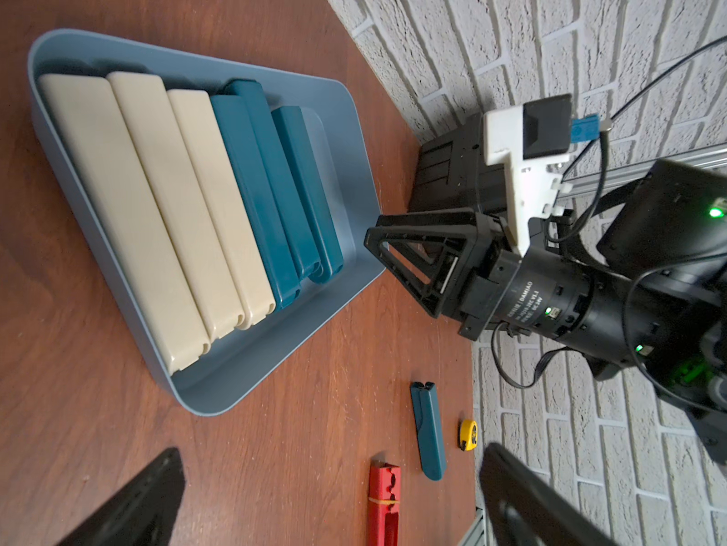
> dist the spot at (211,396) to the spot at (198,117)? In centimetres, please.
~15.8 cm.
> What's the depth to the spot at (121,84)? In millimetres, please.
~143 mm.
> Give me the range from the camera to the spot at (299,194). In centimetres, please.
~26.1 cm.
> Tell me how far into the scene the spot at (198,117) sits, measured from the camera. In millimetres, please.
~179 mm.
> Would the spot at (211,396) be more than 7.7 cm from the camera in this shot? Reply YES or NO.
YES.
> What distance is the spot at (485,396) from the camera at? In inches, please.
~31.8 in.
